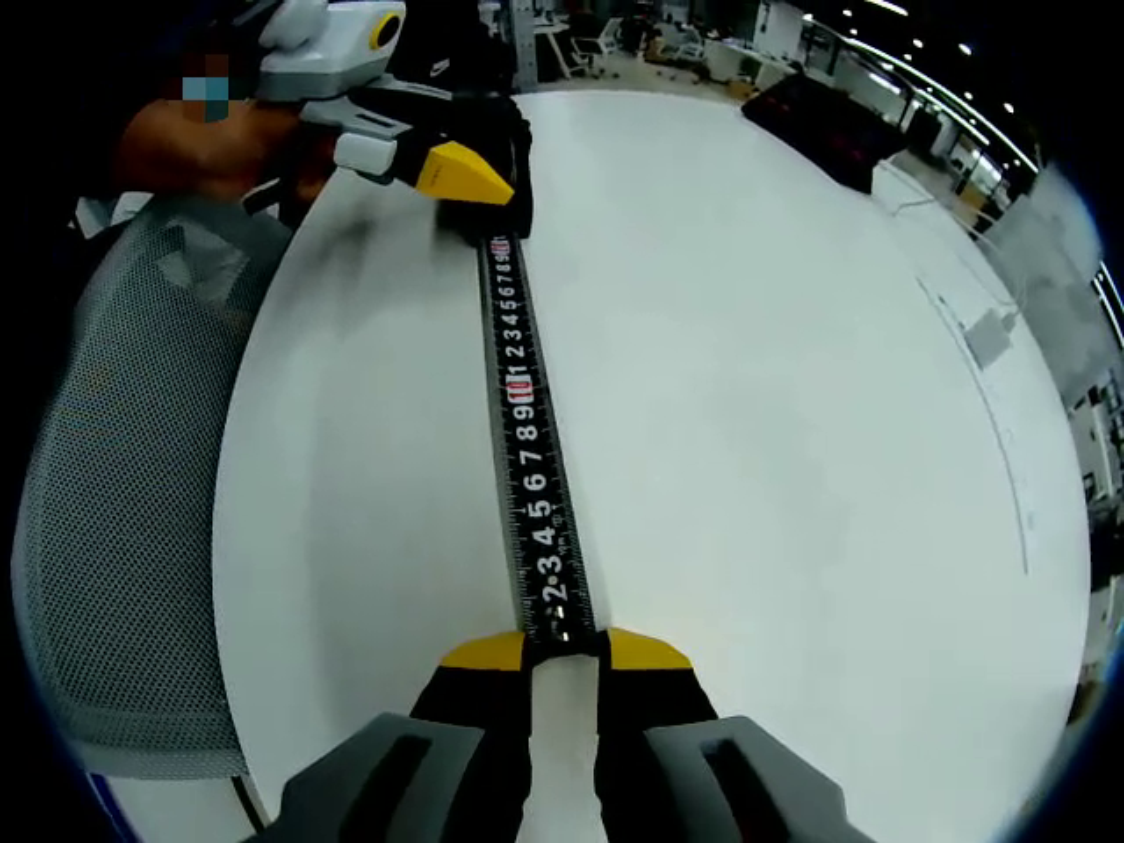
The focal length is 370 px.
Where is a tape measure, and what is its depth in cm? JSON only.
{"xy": [545, 552], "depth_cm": 11.6}
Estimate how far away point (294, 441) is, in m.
0.160
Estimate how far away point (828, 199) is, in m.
0.223
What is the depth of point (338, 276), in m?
0.205
